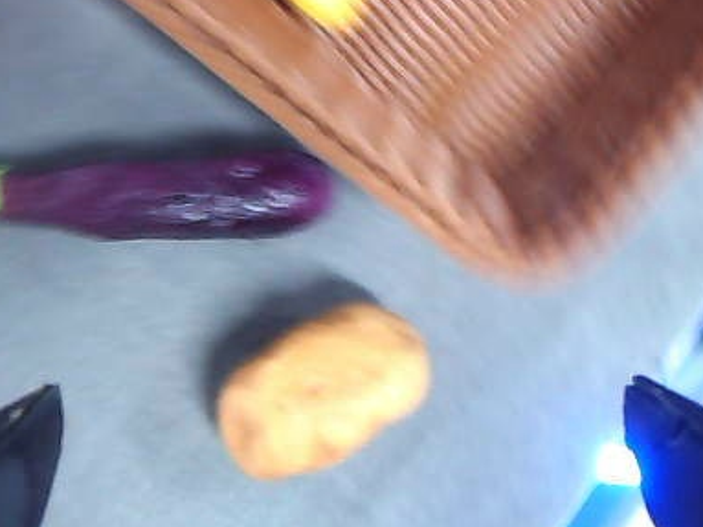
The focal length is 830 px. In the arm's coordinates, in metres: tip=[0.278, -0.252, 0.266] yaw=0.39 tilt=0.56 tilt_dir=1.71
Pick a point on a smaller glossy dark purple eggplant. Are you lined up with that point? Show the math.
Smaller glossy dark purple eggplant: at (256, 193)
Going straight down, the gripper lands at: (266, 402)
Offset right in the image ≈ -0.005 m
Offset up in the image ≈ 0.088 m
Image right, in the arm's axes = (cos(yaw), sin(yaw)) = (cos(0.39), sin(0.39)) = (0.925, 0.380)
Image up, in the arm's axes = (-sin(yaw), cos(yaw)) = (-0.380, 0.925)
Move = offset right × image right + offset up × image up = -0.005 × (0.925, 0.380) + 0.088 × (-0.380, 0.925) = (-0.038, 0.080) m
Target = tip + move = (0.278, -0.252) + (-0.038, 0.080) = (0.240, -0.172) m
Length of the move = √((-0.038)² + 0.080²) = 0.089 m
Lined up (within 0.02 m)? 0.089 ≥ 0.02, so no
